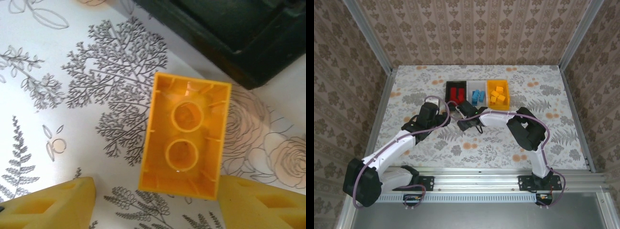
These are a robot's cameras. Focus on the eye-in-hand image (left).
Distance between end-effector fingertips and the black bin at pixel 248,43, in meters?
Approximately 0.074 m
